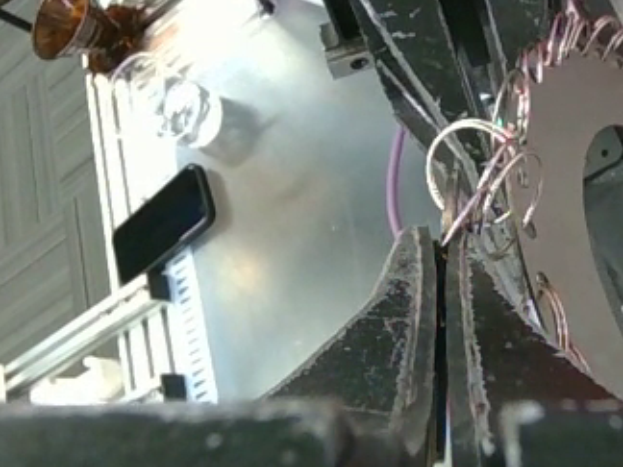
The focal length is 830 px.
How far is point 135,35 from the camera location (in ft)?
3.392

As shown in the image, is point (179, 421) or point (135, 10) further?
point (135, 10)

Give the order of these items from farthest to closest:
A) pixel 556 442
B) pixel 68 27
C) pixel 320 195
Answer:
pixel 68 27
pixel 320 195
pixel 556 442

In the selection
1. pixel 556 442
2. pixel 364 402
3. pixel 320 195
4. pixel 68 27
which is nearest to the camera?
pixel 556 442

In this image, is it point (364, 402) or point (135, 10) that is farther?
point (135, 10)

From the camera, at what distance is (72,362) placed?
980 mm

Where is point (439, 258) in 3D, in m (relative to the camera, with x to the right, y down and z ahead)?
(0.020, 0.004, 0.131)

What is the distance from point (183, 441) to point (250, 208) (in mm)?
820

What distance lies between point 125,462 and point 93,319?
942mm

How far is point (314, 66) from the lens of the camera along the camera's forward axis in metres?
0.832

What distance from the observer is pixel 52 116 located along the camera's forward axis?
2.649 metres

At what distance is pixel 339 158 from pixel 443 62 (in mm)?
585

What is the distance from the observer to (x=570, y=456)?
3.3 cm

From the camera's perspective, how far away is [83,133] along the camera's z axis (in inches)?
99.38

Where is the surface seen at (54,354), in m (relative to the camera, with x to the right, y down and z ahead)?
(-0.274, 0.129, 0.986)

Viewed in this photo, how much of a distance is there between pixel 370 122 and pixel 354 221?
3.73 inches

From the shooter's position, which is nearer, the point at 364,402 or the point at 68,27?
the point at 364,402

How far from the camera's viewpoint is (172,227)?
0.905 metres

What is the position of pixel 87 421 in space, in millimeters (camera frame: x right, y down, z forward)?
(-9, 8, 37)

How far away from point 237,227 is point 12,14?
3.908 ft

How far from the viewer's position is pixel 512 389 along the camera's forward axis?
0.081m

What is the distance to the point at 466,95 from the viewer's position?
0.208 meters

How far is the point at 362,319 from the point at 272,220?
729 mm
